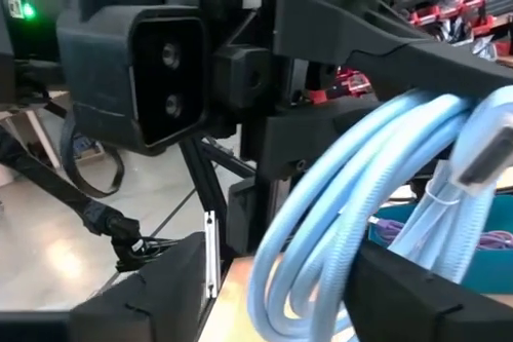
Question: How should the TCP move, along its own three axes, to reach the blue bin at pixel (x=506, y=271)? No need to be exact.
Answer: 29cm to the right, 16cm down and 21cm forward to reach the blue bin.

